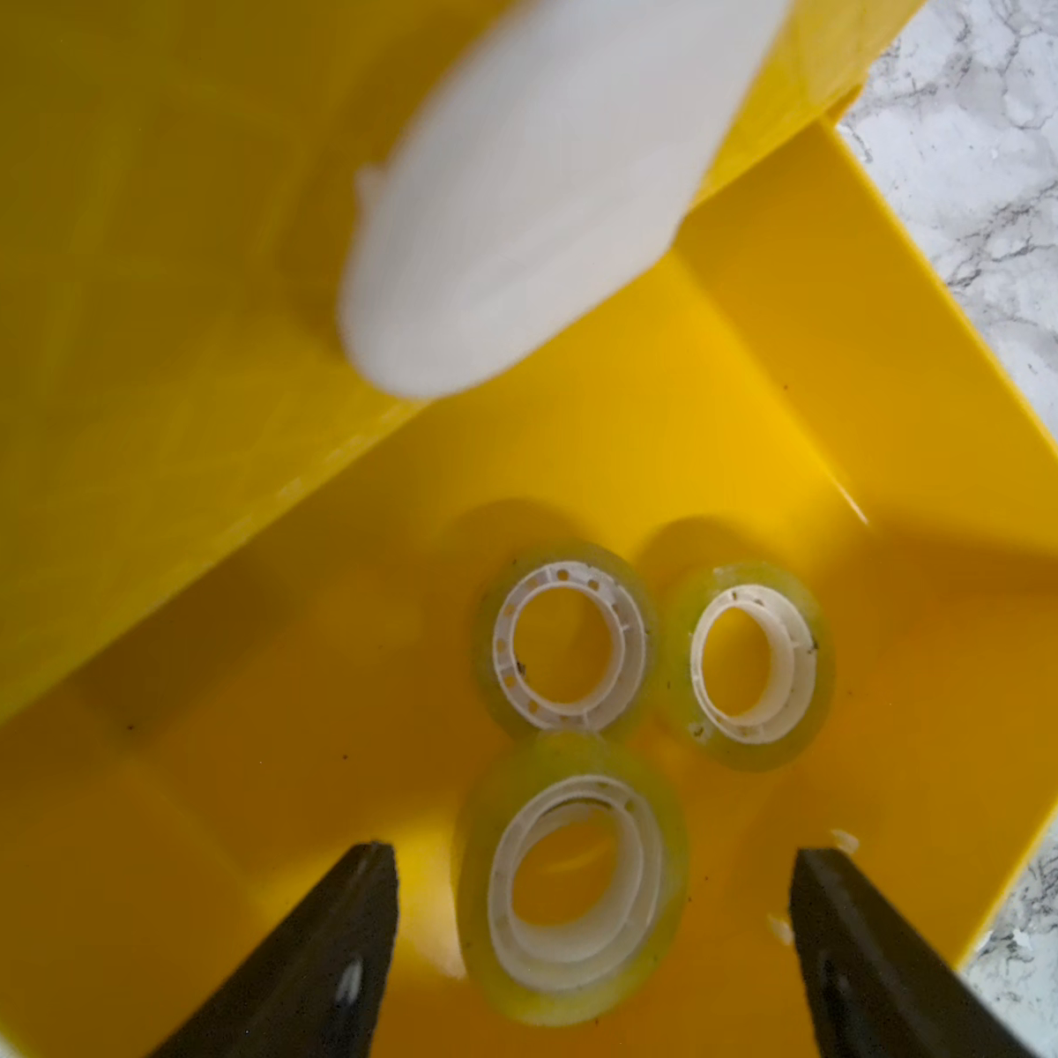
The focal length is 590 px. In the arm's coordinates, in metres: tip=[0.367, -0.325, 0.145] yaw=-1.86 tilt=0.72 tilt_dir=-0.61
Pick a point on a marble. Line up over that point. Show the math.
Marble: at (1044, 126)
Going straight down, the gripper lands at: (496, 764)
Gap right in the image ≈ 0.287 m
Gap up in the image ≈ 0.306 m
Image right, in the arm's axes = (cos(yaw), sin(yaw)) = (cos(-1.86), sin(-1.86)) = (-0.285, -0.958)
Image up, in the arm's axes = (-sin(yaw), cos(yaw)) = (0.958, -0.285)
Move = gap right · image right + gap up · image up = 0.287 · (-0.285, -0.958) + 0.306 · (0.958, -0.285) = (0.211, -0.362) m
Target = tip + move = (0.367, -0.325) + (0.211, -0.362) = (0.578, -0.687) m
Distance to move = √(0.211² + (-0.362)²) = 0.419 m
Lined up before moving (within 0.02 m)? 0.419 ≥ 0.02, so no
